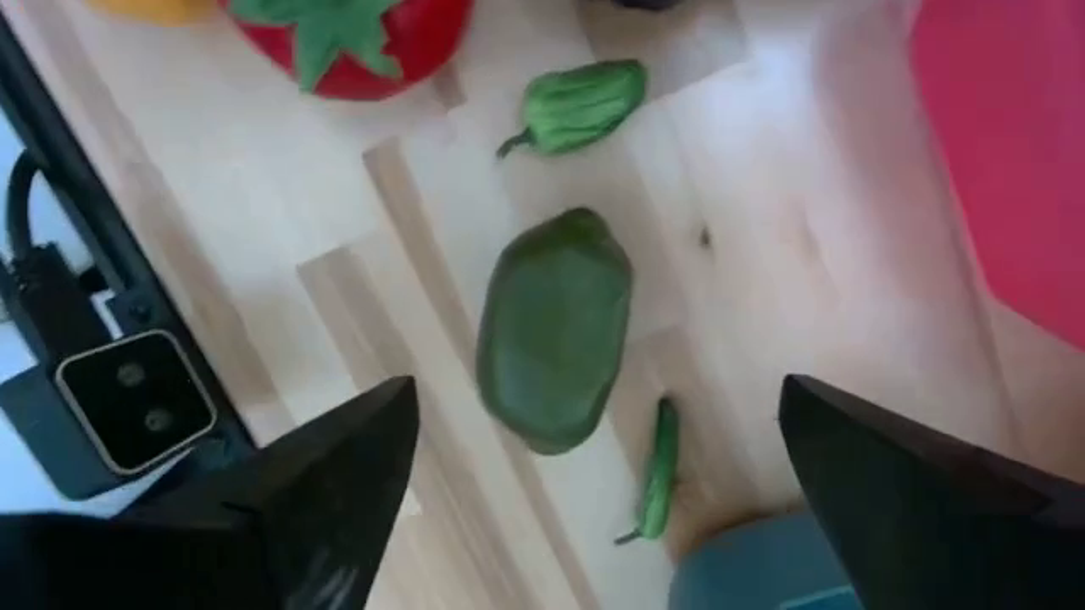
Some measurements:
The true width of the large green fruit near <555, 316> is 4 centimetres.
Measured end to end, the large green fruit near <555, 316> is approximately 7 centimetres.
